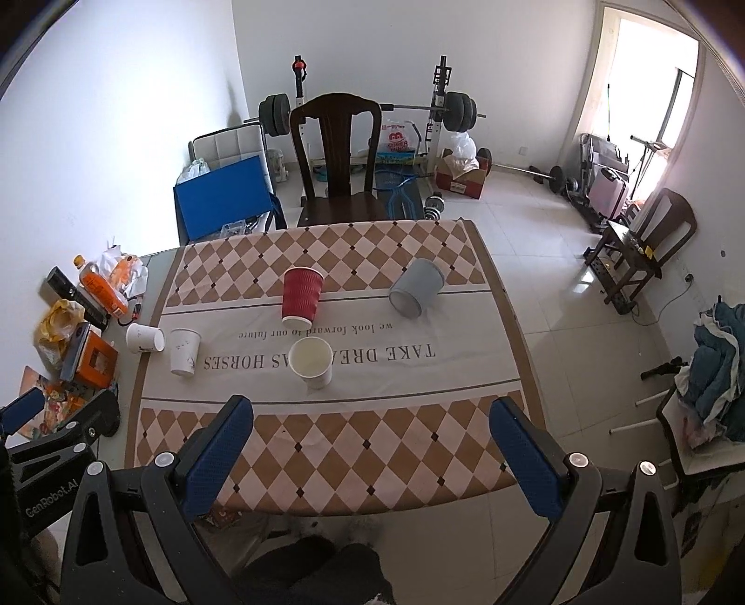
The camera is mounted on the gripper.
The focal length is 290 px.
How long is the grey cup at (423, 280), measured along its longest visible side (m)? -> Roughly 0.123m.
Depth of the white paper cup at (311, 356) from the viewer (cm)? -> Depth: 47.2cm.
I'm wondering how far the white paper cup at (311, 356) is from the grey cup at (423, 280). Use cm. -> Around 26.4cm.
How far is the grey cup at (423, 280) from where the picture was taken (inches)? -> The grey cup at (423, 280) sits about 22.3in away.
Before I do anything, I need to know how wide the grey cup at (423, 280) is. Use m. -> My estimate is 0.079m.
